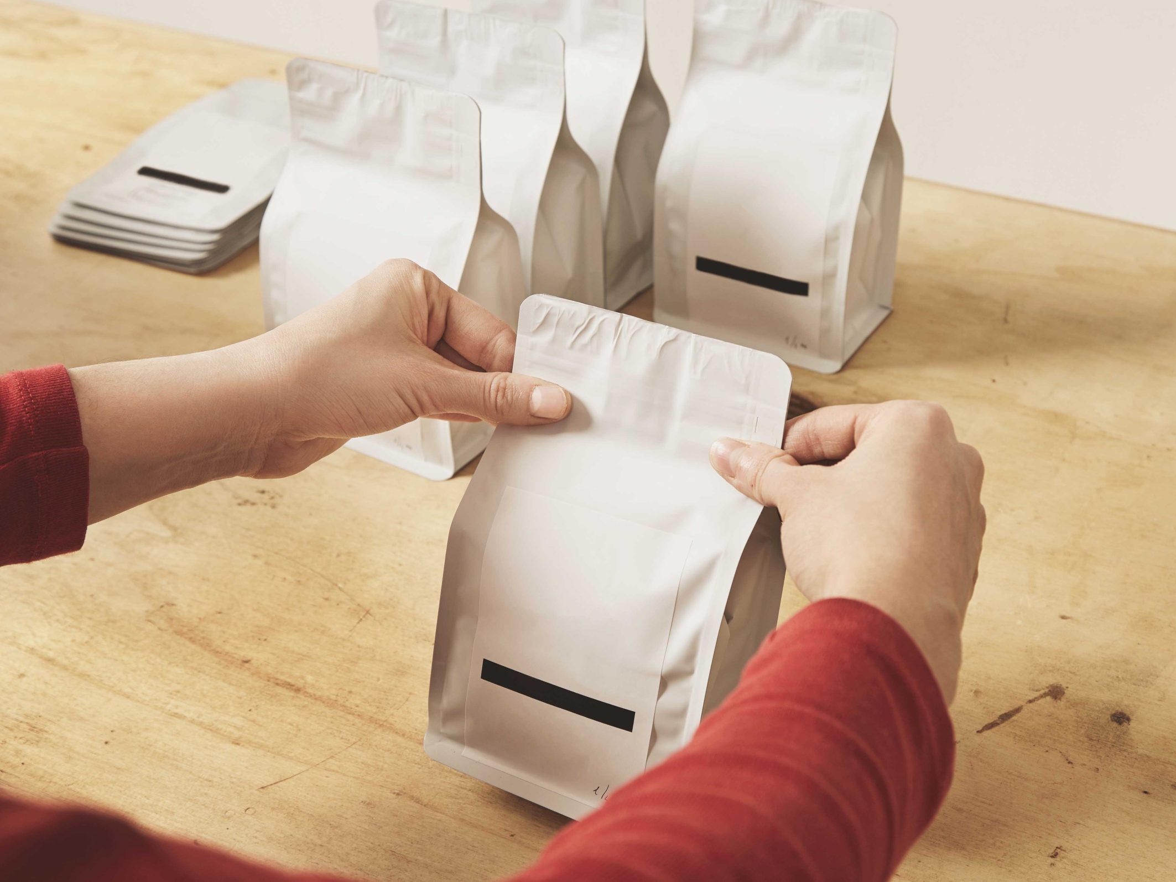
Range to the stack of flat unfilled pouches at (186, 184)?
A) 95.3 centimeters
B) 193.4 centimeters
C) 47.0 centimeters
A)
